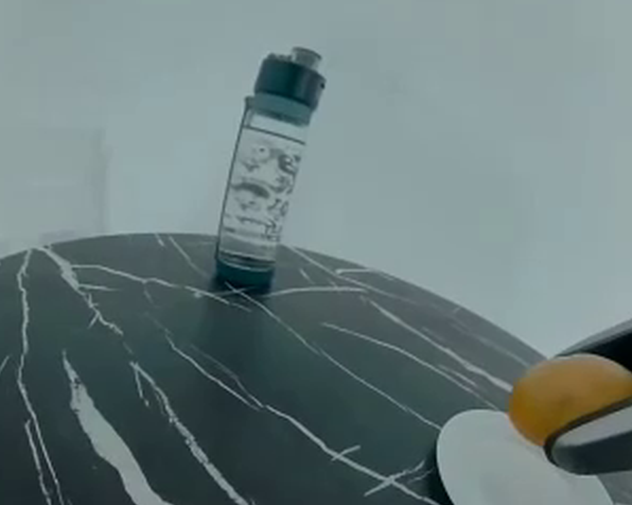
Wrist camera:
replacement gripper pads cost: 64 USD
Input: Farther one, the small white plate near [497, 474] or the orange near [573, 391]?
Output: small white plate
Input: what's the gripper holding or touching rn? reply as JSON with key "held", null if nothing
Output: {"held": "round orange fruit"}
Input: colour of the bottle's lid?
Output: dark teal
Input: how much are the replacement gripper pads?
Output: 64 USD
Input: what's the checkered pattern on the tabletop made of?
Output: The tabletop isn't checkered, it's dark with white marble-like veins.
